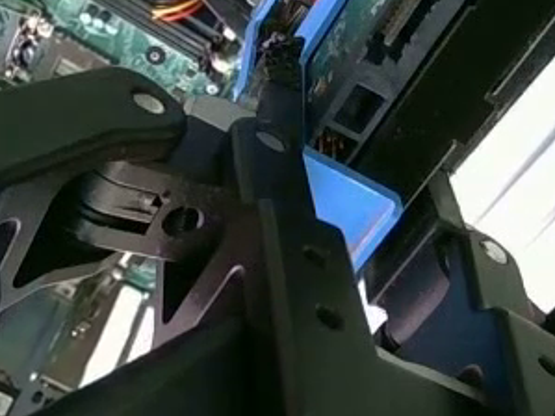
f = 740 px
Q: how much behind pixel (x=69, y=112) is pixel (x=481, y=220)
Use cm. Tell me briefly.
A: 39.5 cm behind.
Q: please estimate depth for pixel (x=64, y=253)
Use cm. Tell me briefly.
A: Roughly 10.4 cm from the viewpoint.
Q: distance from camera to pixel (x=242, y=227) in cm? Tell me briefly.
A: It's 9.6 cm away.
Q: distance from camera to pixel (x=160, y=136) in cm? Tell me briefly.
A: Depth: 10.4 cm.
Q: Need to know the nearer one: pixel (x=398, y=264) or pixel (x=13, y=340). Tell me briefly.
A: Pixel (x=398, y=264) is the nearer one.
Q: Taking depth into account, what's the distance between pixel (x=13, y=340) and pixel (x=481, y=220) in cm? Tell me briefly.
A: It comes to 30.4 cm.
